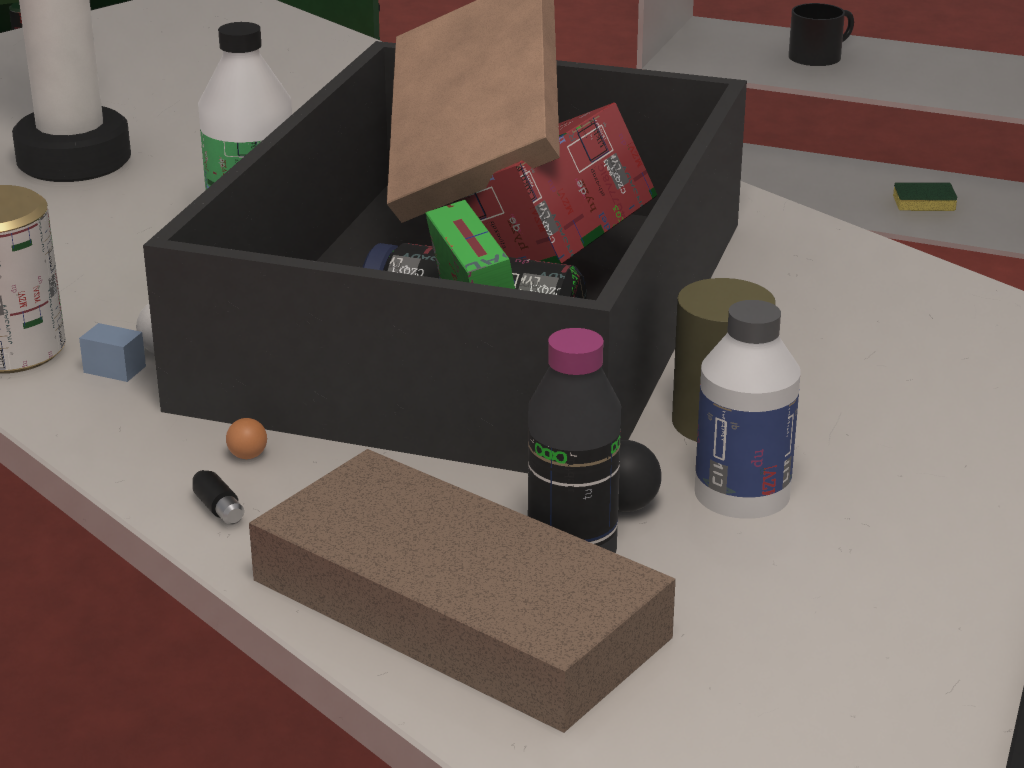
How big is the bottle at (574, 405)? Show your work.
Real size ≈ 11.8 cm
Opposite edges: (574, 328), (574, 535)
Apparent size = 535 - 328 = 207 px
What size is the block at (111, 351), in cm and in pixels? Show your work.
Real size ≈ 4.3 cm
Opposite edges: (80, 345), (144, 358)
Apparent size = sqrt((144 - 80)^2 + (358 - 345)^2) = 65 px
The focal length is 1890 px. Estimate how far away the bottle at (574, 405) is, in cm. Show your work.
Depth = focal length * real size / apparent size = 1890 * 11.8 / 207 = 107.7 cm
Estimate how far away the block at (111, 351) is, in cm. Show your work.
Depth = focal length * real size / apparent size = 1890 * 4.3 / 65 = 125.0 cm
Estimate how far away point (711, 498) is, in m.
1.125
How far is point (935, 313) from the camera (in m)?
1.353
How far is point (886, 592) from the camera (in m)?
1.056
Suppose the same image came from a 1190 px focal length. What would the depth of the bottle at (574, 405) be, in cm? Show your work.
Depth = focal length * real size / apparent size = 1190 * 11.8 / 207 = 67.8 cm
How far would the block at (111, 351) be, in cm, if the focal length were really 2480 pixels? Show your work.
Depth = focal length * real size / apparent size = 2480 * 4.3 / 65 = 164.1 cm
